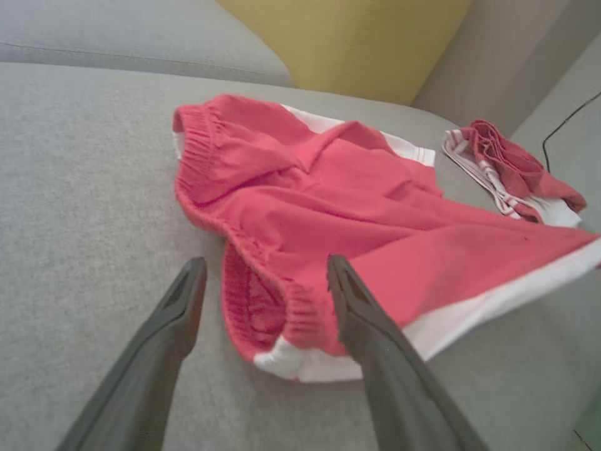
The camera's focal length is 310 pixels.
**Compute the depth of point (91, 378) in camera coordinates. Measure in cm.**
11.2

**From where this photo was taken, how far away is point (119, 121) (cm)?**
23.2

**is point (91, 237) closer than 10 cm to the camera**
No.

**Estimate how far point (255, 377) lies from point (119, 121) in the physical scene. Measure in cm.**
21.7

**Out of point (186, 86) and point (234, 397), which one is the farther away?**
point (186, 86)

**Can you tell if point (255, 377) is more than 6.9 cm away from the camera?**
Yes.

